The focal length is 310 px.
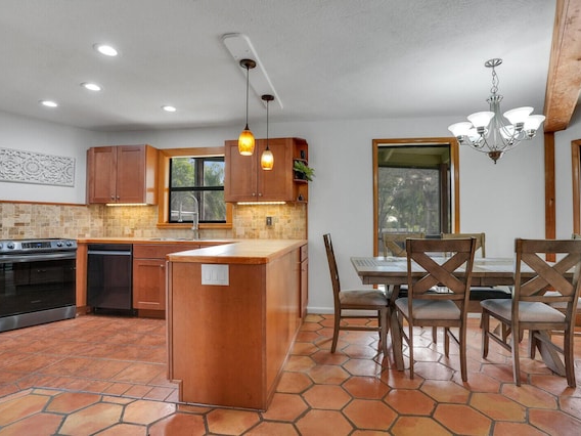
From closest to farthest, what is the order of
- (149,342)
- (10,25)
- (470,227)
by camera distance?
(10,25) → (149,342) → (470,227)

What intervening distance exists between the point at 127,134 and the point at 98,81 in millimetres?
1634

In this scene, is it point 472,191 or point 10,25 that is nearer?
point 10,25

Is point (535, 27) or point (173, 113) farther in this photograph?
point (173, 113)

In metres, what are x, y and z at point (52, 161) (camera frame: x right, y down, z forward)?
(-3.05, -0.73, 4.04)

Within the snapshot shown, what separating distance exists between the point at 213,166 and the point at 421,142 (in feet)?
9.17

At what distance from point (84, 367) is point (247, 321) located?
155 cm

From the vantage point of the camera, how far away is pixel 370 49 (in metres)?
2.29

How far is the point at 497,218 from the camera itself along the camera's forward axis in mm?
3598

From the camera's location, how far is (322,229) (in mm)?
3891

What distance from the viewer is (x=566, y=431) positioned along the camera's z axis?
62.2 inches

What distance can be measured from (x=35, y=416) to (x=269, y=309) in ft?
4.78

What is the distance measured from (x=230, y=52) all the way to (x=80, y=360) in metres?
2.72

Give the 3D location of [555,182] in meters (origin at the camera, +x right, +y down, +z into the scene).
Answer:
(3.06, -0.41, 3.44)

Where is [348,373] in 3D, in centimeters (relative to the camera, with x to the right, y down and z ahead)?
(43, 115, 226)

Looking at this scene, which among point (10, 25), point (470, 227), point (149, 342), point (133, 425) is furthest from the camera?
point (470, 227)

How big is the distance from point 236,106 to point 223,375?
8.97 feet

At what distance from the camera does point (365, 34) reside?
6.90ft

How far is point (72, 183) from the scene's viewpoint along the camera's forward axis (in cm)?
419

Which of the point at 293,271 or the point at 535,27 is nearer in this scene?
the point at 535,27

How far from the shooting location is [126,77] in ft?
9.19

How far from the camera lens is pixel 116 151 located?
415cm

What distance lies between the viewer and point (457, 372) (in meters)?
2.24
